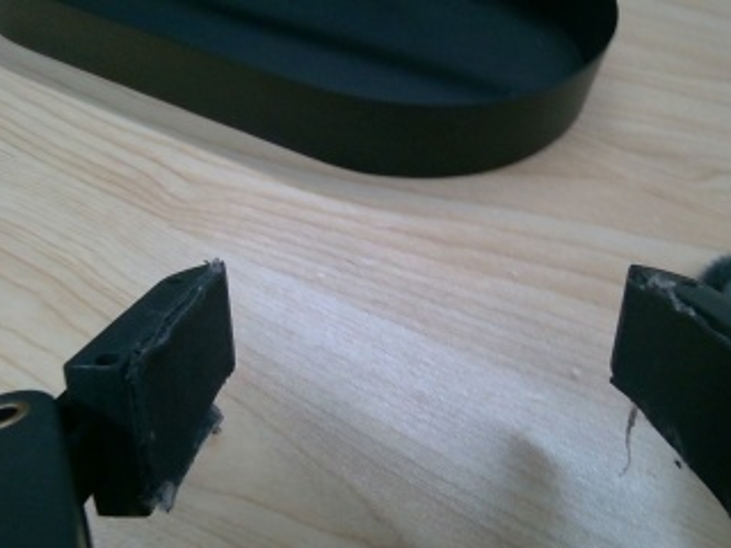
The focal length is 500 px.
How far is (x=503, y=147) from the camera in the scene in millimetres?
164

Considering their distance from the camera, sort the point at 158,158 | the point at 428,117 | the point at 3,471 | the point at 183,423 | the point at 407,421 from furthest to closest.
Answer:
the point at 158,158
the point at 428,117
the point at 407,421
the point at 183,423
the point at 3,471

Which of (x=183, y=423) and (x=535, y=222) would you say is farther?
(x=535, y=222)

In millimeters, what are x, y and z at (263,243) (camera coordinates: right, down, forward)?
(-31, -9, 152)

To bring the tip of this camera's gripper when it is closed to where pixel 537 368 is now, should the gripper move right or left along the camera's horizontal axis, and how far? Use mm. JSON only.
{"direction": "right", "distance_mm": 33}

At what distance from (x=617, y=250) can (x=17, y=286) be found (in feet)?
0.58

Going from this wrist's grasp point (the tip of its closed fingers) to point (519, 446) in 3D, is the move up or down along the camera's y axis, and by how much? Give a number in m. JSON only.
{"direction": "down", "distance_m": 0.034}

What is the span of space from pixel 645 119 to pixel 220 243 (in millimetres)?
167

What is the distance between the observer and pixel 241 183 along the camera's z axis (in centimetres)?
16.7

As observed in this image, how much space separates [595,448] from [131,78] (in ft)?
0.66

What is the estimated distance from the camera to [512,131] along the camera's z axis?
0.521 feet

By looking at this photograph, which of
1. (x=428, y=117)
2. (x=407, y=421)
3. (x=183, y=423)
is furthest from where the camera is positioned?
(x=428, y=117)

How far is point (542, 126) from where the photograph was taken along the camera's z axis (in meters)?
0.17

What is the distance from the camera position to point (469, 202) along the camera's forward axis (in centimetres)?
16.4

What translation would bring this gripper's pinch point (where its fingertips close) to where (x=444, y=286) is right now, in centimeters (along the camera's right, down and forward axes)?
(1.1, -0.3, 3.1)

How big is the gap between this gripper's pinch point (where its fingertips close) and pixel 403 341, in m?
0.02

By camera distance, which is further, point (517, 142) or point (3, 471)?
point (517, 142)

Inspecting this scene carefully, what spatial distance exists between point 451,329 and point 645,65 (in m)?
0.17

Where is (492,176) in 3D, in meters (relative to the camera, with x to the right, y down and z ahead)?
(0.044, -0.034, 0.170)

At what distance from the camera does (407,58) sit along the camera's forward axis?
0.693 ft

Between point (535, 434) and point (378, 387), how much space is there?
0.130 feet

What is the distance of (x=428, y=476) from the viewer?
0.369 ft

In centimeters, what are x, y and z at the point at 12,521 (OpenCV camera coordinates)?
(-3.3, 2.3, 4.7)

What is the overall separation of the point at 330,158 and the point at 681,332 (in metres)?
0.12

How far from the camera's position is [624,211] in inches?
6.38

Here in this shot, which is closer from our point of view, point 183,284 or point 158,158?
point 183,284

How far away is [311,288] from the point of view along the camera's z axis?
143 mm
